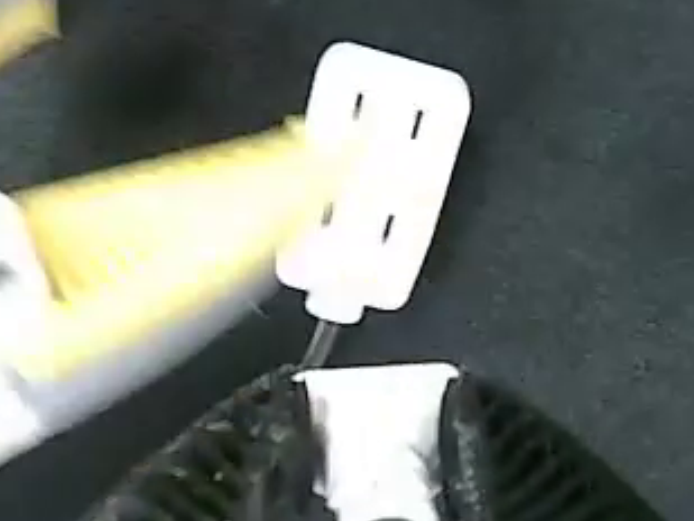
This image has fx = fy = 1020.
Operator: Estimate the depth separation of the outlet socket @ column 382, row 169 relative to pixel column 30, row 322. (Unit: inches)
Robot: 2.5
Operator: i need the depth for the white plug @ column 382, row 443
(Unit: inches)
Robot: 5.2
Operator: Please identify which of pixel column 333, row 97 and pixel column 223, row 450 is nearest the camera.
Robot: pixel column 223, row 450
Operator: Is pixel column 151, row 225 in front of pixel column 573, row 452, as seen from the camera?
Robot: nope
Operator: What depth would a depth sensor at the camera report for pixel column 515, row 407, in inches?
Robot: 4.9
